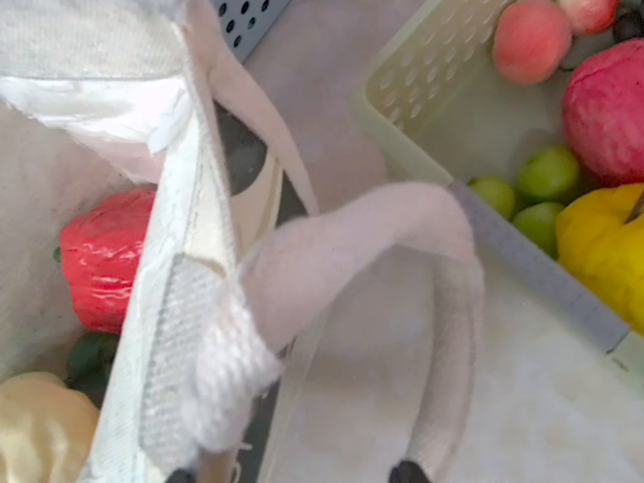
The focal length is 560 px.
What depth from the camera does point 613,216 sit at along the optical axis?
9.68 inches

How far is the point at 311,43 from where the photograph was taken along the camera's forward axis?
1.185 ft

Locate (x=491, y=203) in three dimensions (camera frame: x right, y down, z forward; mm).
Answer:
(82, -20, 279)

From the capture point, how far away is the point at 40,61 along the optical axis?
108mm

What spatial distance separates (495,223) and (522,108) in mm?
121

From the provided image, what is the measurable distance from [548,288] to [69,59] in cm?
18.2

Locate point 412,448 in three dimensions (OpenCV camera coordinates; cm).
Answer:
(2.5, 5.4, 16.9)

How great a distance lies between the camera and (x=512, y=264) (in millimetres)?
222

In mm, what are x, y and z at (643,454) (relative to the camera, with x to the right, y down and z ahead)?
(143, 87, 270)

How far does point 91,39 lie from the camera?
9.9cm

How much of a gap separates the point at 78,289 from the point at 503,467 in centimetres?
21.3

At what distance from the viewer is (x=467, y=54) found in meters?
0.312

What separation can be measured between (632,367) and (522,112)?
6.09 inches

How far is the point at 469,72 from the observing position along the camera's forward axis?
12.75 inches

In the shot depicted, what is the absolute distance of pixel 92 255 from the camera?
0.246 metres

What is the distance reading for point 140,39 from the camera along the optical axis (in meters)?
0.095

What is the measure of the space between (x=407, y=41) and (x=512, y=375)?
16.1 cm
